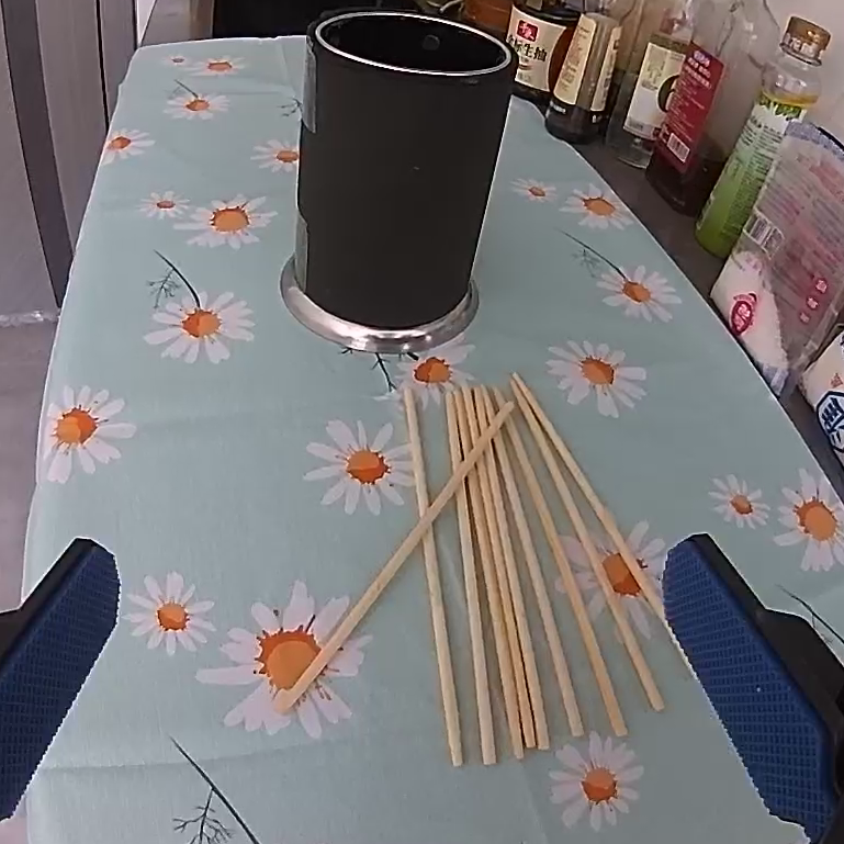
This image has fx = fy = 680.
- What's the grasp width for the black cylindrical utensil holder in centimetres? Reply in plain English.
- The black cylindrical utensil holder is approximately 9.9cm in width.
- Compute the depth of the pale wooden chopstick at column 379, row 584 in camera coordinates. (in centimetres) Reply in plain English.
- Seen from the camera, the pale wooden chopstick at column 379, row 584 lies at a depth of 27.8cm.
